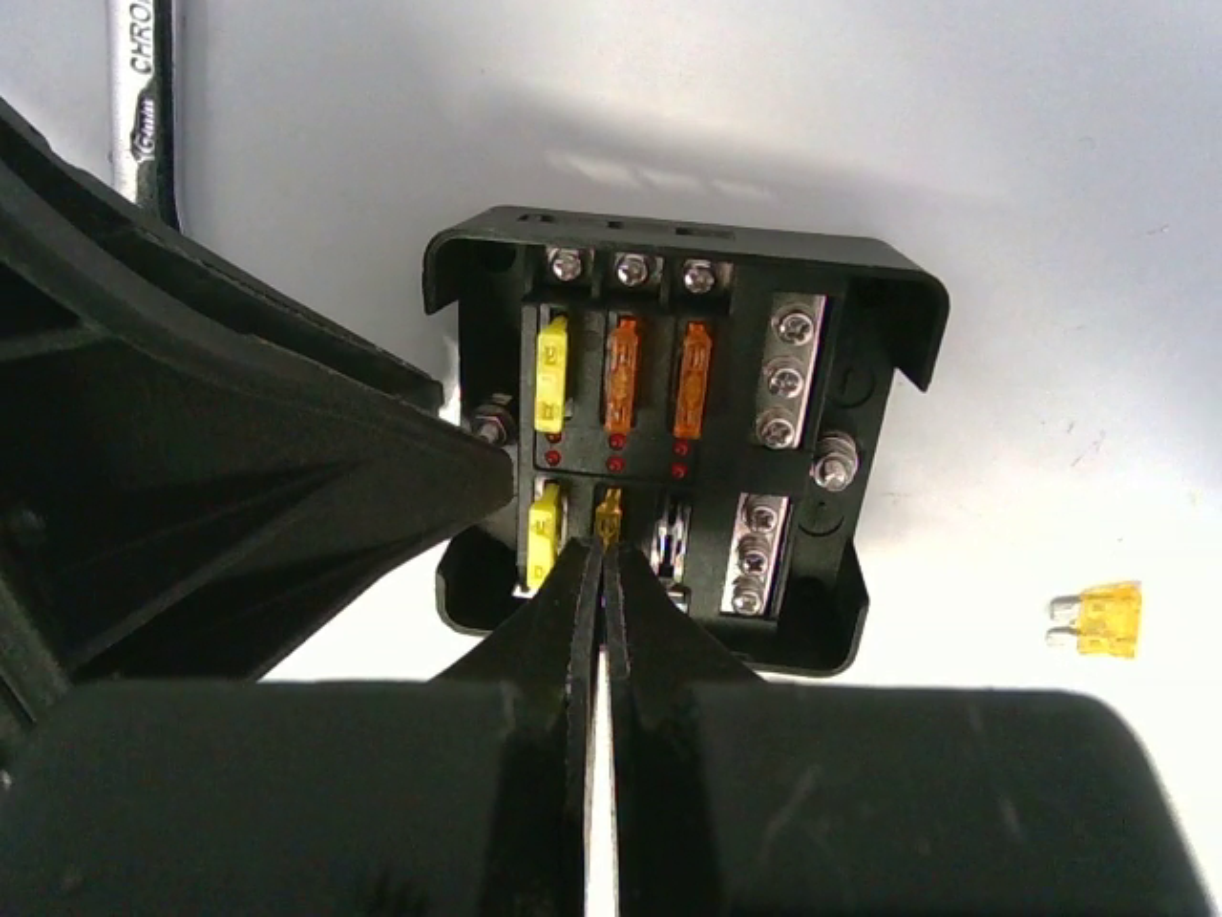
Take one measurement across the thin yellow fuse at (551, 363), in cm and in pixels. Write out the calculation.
Real size ≈ 2.1 cm
Endpoints: (548, 432), (553, 320)
Apparent size = √((553 − 548)² + (432 − 320)²) = 112 px
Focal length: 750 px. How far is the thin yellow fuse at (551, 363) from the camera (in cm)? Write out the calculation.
Depth = focal length × real size / apparent size = 750 × 2.1 / 112 = 14.1 cm
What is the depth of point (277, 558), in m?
0.112
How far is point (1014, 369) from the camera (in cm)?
15.8
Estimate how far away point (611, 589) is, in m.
0.111
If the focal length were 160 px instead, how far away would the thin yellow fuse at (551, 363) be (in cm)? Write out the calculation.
Depth = focal length × real size / apparent size = 160 × 2.1 / 112 = 3.0 cm
